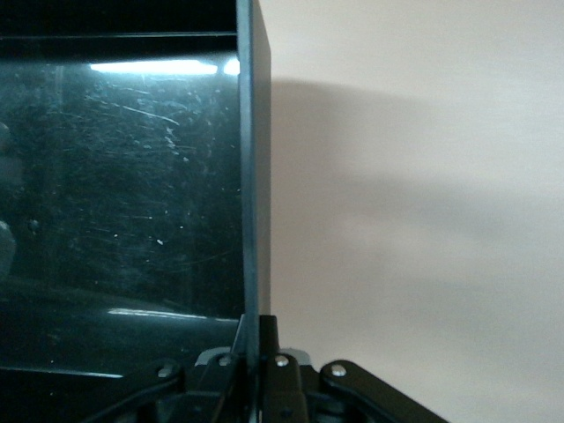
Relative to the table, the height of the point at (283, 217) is zero centimetres.
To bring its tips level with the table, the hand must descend fourteen centimetres.
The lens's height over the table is twenty-eight centimetres.
